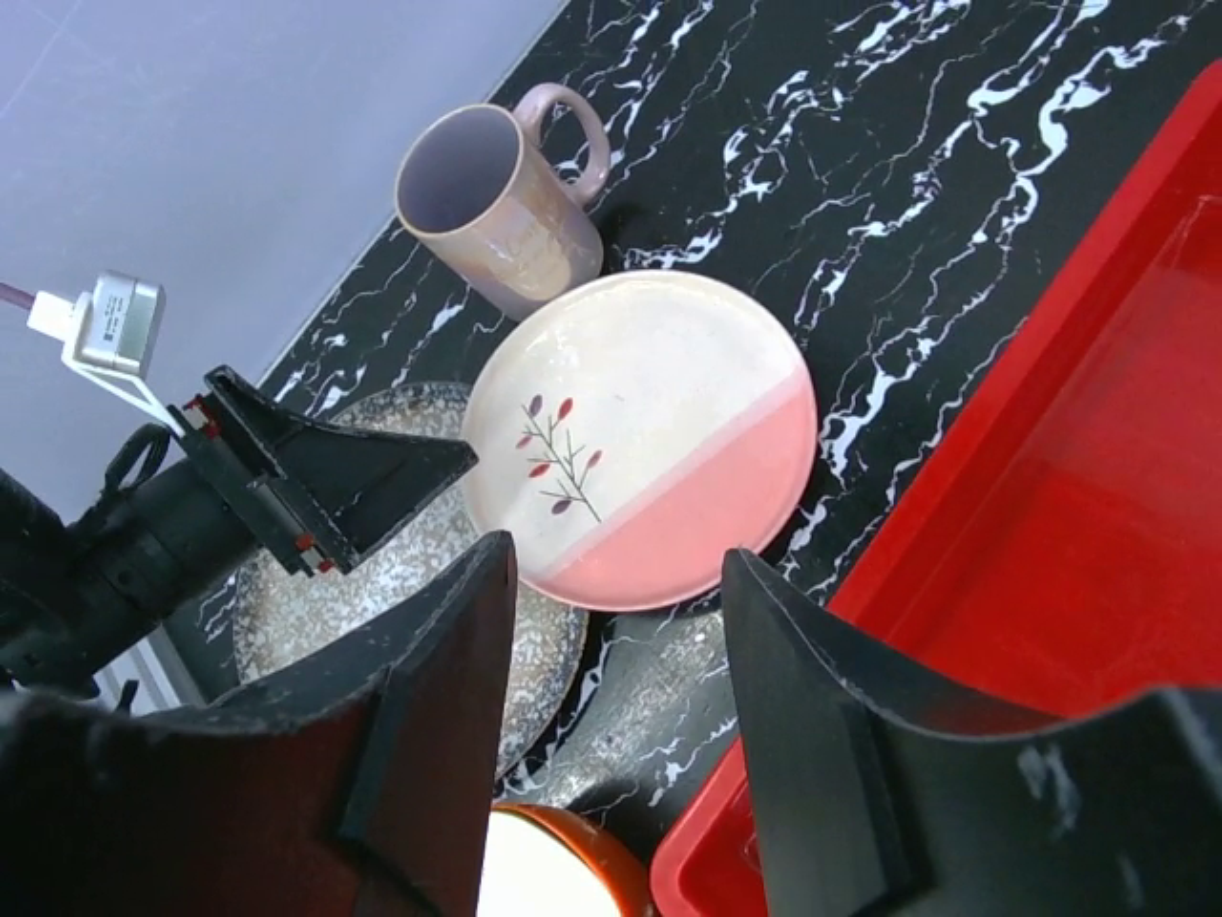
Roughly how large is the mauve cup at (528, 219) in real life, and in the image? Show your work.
Physical span ≈ 11.9 cm
Edge pixels: (464, 107), (568, 289)
Span in the image = √((568 - 464)² + (289 - 107)²) = 210 px
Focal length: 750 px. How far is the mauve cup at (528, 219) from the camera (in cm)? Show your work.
Distance = focal length × physical span / span in the image = 750 × 11.9 / 210 = 42.5 cm
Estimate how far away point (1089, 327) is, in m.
0.35
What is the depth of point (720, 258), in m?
0.47
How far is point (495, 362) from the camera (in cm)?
46.9
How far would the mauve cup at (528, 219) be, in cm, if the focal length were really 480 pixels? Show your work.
Distance = focal length × physical span / span in the image = 480 × 11.9 / 210 = 27.2 cm
